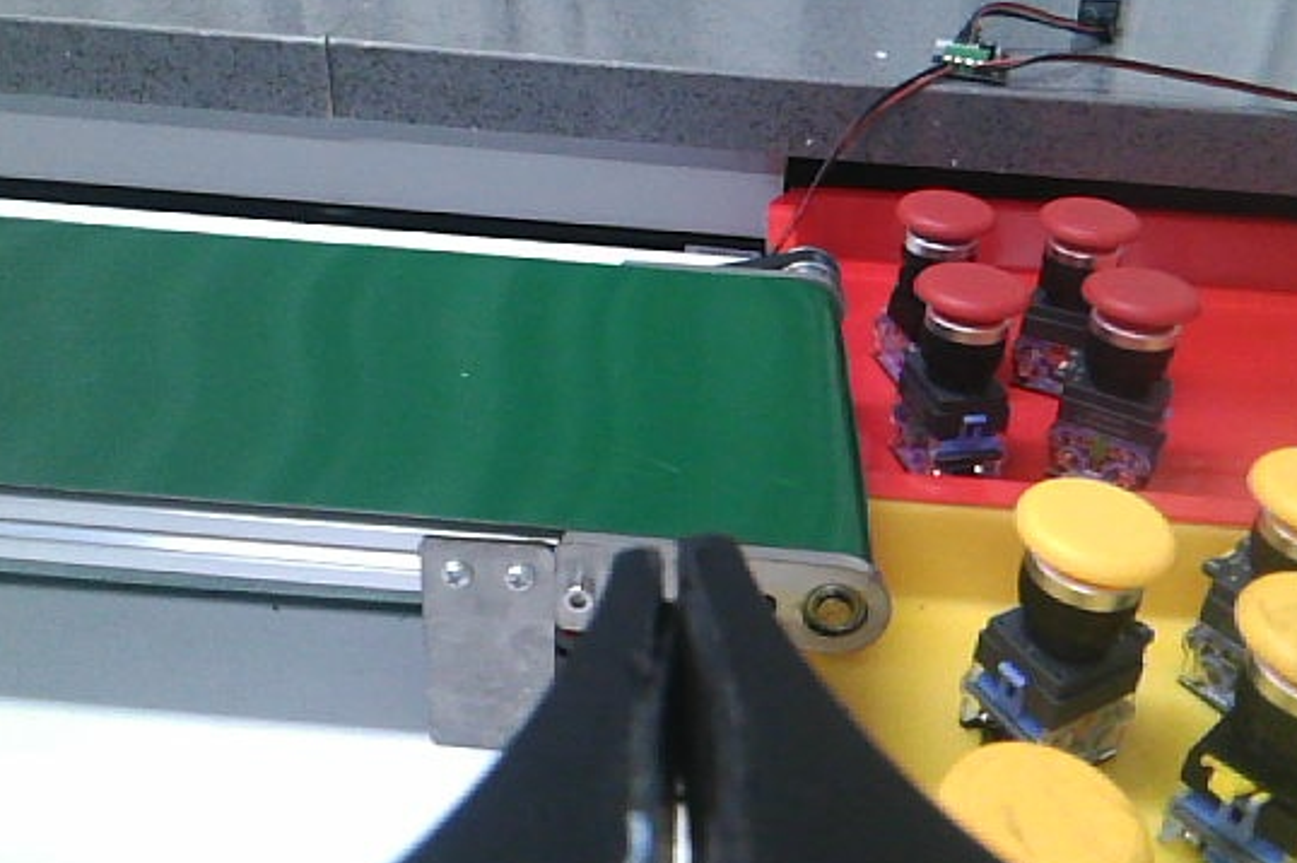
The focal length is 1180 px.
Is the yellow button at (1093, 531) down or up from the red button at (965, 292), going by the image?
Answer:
down
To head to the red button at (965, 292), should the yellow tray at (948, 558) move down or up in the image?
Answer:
up
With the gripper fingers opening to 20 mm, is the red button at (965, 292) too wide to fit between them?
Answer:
Yes.
